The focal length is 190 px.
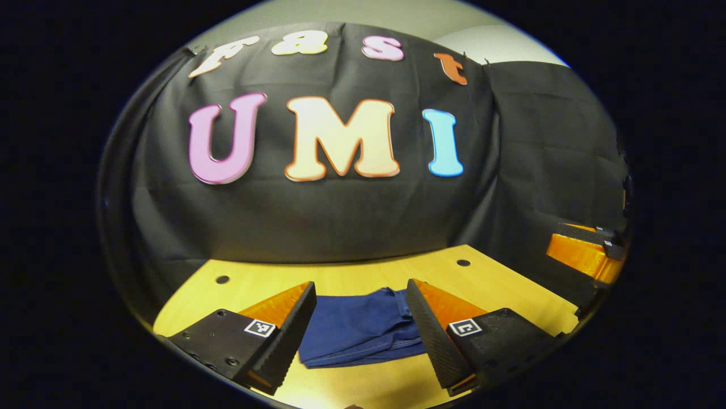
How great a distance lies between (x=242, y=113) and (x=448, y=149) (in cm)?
69.8

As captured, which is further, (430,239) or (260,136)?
(430,239)

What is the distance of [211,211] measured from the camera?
0.432 m

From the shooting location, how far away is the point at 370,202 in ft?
1.816

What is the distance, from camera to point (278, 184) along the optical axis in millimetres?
465

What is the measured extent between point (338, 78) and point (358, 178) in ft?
1.276

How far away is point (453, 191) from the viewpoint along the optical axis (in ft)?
2.070

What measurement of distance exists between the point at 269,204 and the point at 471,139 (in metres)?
0.786

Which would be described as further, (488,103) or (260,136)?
(488,103)

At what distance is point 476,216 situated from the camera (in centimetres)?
70.4

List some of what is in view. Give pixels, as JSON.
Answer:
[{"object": "counter", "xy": [499, 289]}]

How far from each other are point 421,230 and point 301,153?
1.641 ft

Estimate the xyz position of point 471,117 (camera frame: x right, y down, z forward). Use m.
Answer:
(0.468, -0.440, 0.590)

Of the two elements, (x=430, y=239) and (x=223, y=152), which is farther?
(x=430, y=239)

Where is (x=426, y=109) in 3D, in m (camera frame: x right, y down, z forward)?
(0.227, -0.395, 0.532)

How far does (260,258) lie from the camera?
0.520 metres

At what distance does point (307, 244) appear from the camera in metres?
0.541

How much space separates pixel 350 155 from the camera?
498 mm
